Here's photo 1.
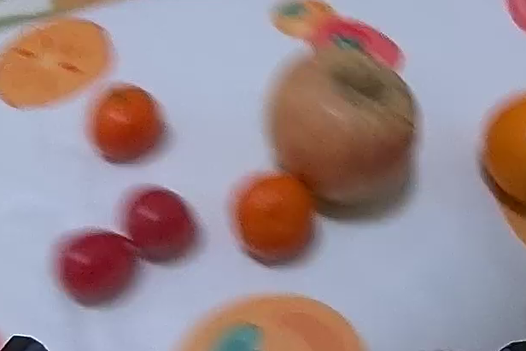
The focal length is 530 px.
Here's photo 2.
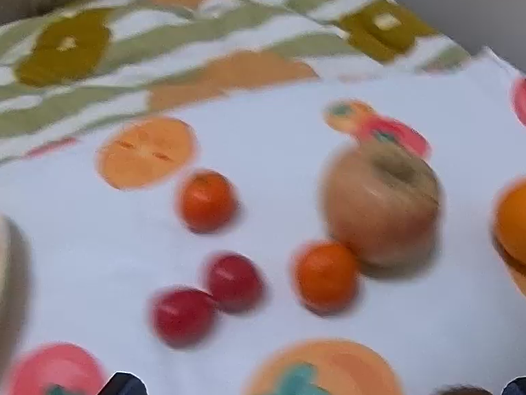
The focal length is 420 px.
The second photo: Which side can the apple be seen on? right
